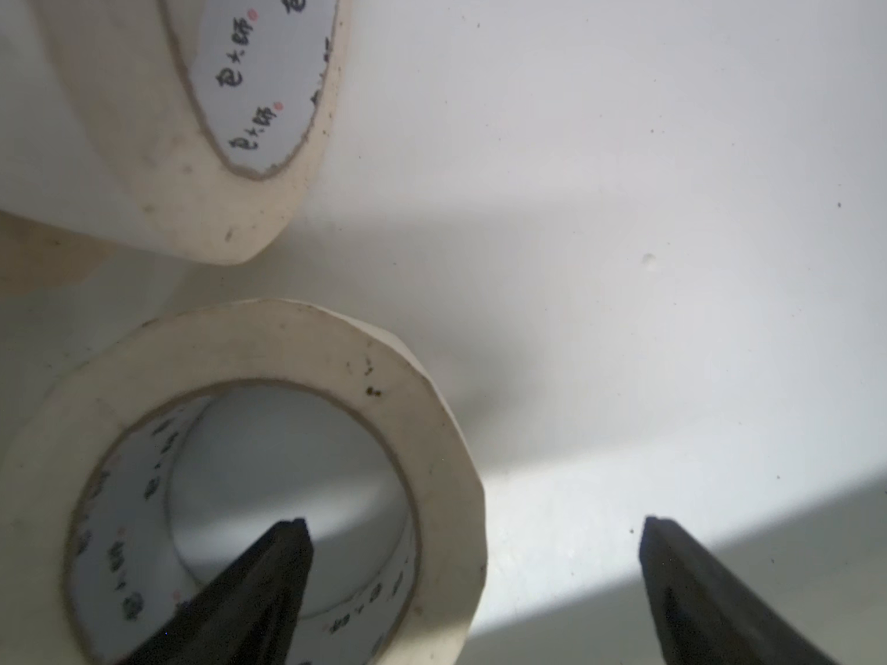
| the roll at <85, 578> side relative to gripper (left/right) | left |
